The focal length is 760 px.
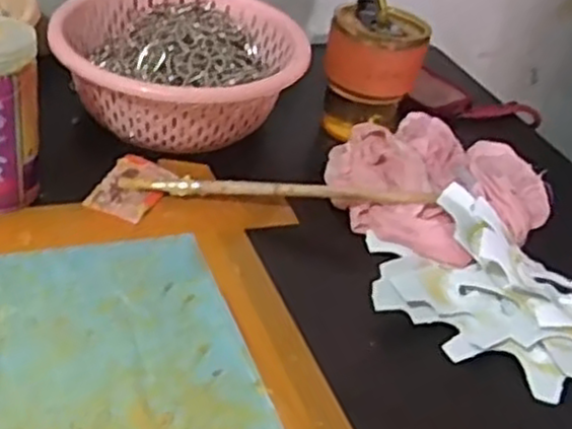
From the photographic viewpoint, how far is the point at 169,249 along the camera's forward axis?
1.821ft

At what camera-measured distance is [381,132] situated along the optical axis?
654mm

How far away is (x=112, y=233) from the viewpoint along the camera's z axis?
56.0 centimetres

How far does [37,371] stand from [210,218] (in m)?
0.20

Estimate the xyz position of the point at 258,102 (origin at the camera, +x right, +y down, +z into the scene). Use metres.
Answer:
(-0.025, -0.095, 0.647)

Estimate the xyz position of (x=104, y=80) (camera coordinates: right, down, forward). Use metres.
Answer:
(-0.144, -0.107, 0.589)

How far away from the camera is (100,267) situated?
0.53 meters

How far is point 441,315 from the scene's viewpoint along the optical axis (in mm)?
539

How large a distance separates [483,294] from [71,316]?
289 millimetres

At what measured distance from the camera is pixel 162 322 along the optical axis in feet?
1.64

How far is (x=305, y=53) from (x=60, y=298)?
317mm

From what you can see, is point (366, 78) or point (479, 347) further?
point (366, 78)

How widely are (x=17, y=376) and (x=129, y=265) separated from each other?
4.92 inches

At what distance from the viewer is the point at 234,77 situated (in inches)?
26.02

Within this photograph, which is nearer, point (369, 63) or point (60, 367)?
point (60, 367)

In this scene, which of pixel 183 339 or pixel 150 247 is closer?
pixel 183 339

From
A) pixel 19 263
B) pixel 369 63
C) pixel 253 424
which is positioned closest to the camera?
pixel 253 424

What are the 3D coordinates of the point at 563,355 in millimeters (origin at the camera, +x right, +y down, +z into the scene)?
(178, 92, 520)

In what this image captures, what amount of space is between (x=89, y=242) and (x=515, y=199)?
337 mm

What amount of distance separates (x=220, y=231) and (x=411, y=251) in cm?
14.6

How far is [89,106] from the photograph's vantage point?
0.64 m

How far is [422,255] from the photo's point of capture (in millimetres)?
589

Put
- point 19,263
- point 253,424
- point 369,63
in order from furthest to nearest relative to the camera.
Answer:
point 369,63, point 19,263, point 253,424
